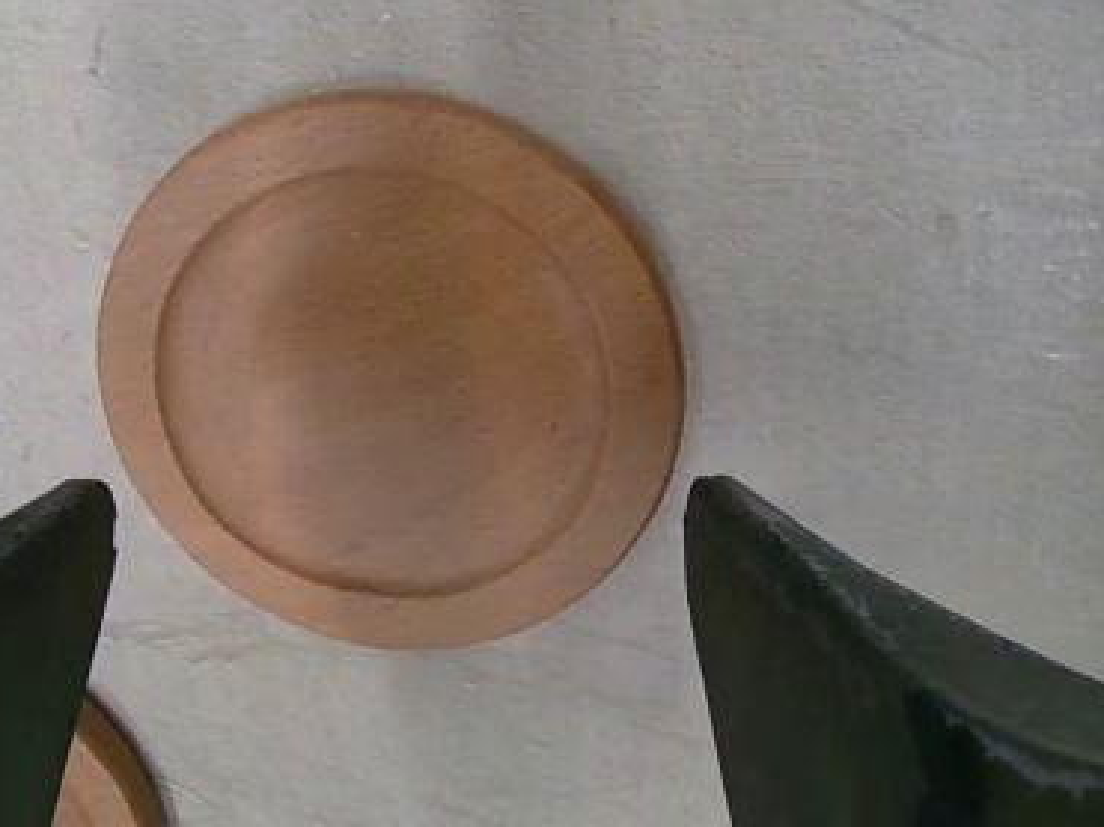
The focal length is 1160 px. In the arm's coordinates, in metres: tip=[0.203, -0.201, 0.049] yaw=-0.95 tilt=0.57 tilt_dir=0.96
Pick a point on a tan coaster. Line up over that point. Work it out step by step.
Tan coaster: pixel (391, 340)
Where the gripper would land: (444, 421)
Error right in the image ~ -0.008 m
Error up in the image ~ 0.013 m
Image right, in the arm's axes = (cos(yaw), sin(yaw)) = (cos(-0.95), sin(-0.95)) = (0.582, -0.813)
Image up, in the arm's axes = (-sin(yaw), cos(yaw)) = (0.813, 0.582)
Move = error right * image right + error up * image up = -0.008 * (0.582, -0.813) + 0.013 * (0.813, 0.582) = (0.006, 0.014) m
Goal = tip + move = (0.203, -0.201) + (0.006, 0.014) = (0.209, -0.187) m
Length of the move = sqrt(0.006**2 + 0.014**2) = 0.015 m
Already lined up (within 0.02 m)? 0.015 < 0.02, so yes
